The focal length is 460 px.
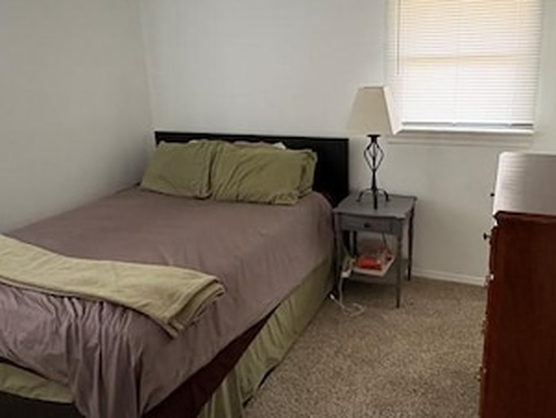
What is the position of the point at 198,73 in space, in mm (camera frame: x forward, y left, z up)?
(3458, 582, 1043)

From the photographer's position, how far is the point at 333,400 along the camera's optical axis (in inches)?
82.4

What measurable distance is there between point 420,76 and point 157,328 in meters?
2.14

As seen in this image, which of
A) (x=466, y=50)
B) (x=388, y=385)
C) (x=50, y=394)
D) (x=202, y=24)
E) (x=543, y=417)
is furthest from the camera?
(x=202, y=24)

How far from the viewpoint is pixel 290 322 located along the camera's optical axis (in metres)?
2.45

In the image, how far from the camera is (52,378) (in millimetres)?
1656

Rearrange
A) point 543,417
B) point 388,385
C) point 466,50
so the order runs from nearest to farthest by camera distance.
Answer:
point 543,417, point 388,385, point 466,50

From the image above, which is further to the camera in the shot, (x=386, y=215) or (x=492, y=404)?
(x=386, y=215)

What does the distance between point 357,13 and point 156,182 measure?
176 centimetres

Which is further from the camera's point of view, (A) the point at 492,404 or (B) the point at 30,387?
(B) the point at 30,387

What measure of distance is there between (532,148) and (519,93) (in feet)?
1.10

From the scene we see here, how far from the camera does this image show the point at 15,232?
2.58 meters

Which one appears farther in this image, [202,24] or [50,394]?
[202,24]

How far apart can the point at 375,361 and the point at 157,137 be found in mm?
2456

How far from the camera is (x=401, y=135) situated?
290 centimetres

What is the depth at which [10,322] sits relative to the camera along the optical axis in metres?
1.73

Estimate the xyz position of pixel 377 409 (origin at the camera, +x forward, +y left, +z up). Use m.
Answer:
(2.02, -0.44, -0.85)

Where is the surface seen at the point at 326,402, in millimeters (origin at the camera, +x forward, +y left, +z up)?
(2085, -224, -841)

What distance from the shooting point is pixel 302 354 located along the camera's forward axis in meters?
2.43

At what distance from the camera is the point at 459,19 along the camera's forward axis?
101 inches

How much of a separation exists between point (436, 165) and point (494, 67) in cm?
67

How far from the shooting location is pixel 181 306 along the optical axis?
5.36 feet

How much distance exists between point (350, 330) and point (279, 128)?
1.48 m
